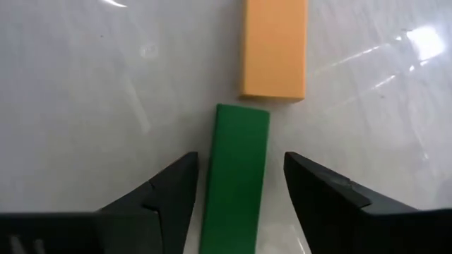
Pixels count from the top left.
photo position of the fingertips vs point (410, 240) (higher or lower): higher
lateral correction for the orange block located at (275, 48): right
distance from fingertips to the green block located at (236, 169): 21 millimetres
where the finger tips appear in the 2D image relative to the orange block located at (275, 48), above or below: below
